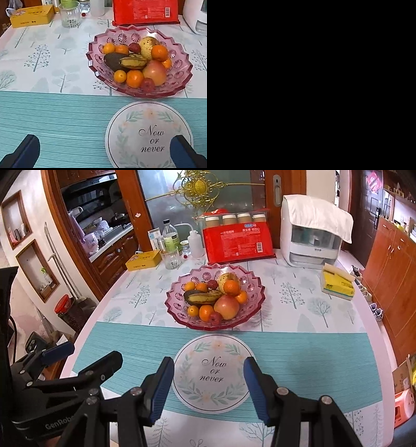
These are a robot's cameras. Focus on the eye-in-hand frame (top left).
The red packet at x=145, y=4 or the pear at x=146, y=42, which one's closer? Answer in a sentence. The pear is nearer.
please estimate depth for the yellow tin at x=32, y=15
Tell me briefly. Around 622 millimeters.
Measure how far the large apple at x=155, y=72 and the yellow tin at x=32, y=15 are from each other. Tell me briefly. Roughly 541 millimeters.
